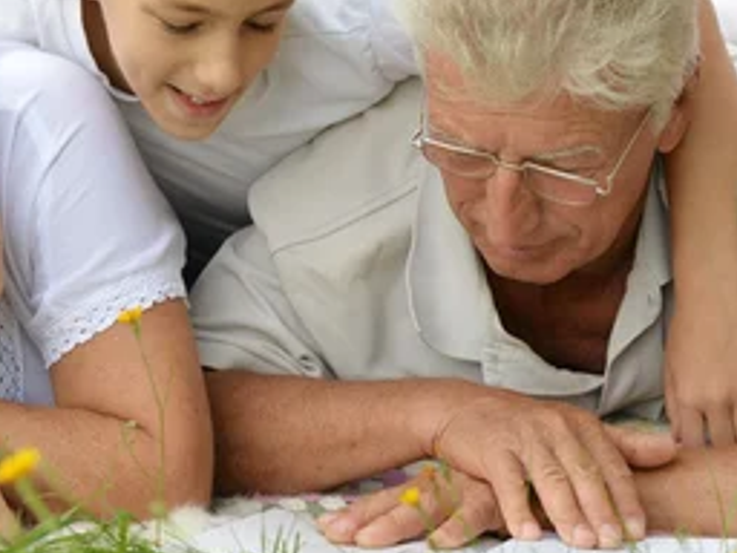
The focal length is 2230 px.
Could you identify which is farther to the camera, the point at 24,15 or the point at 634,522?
the point at 24,15

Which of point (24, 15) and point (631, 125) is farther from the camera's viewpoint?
point (24, 15)

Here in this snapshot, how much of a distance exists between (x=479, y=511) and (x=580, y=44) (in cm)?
75

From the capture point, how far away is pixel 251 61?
3.71m

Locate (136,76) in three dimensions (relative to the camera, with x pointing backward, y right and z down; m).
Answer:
(-3.72, -0.39, -0.33)

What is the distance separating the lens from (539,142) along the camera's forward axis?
3.35m

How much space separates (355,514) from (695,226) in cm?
74

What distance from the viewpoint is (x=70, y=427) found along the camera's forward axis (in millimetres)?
3592

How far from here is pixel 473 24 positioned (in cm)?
327

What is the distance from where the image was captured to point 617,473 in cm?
347

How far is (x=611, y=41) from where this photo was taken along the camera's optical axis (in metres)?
3.28

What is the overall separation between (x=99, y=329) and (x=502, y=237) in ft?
2.27

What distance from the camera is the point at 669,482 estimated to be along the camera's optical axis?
3.52 metres

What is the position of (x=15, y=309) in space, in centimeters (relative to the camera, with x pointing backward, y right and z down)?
(-382, -60, 6)

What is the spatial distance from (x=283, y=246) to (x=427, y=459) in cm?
46

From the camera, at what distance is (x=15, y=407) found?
3.66 metres

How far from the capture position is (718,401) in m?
3.63

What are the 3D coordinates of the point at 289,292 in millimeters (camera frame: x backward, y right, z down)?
(-3882, -138, 27)

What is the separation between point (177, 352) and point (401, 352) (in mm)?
466

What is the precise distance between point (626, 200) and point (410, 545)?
0.65m
